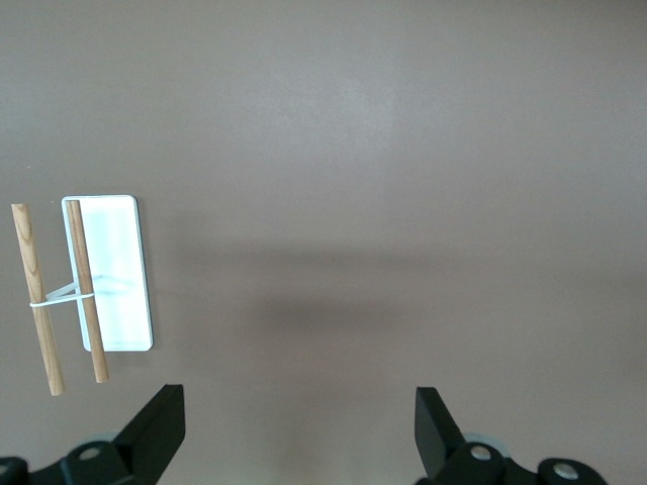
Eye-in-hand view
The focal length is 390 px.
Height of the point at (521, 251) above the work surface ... 0 mm
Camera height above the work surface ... 559 mm
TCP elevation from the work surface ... 413 mm
